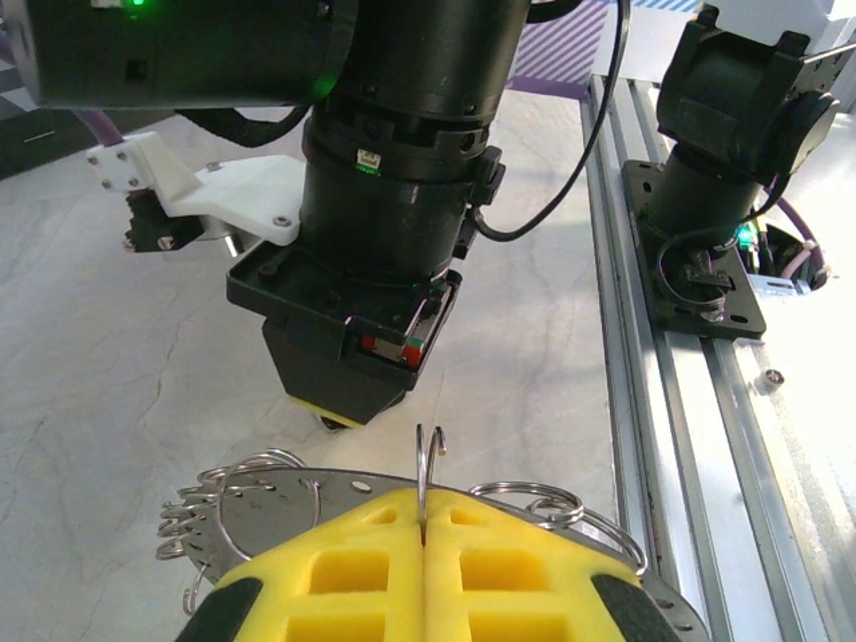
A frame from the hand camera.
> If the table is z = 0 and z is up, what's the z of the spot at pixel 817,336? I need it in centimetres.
0.0 centimeters
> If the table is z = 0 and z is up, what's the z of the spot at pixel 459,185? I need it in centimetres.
14.5 centimeters
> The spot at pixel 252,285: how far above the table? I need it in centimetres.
11.6 centimeters
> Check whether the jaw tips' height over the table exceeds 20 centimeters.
no
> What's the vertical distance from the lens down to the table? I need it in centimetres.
22.8 centimeters
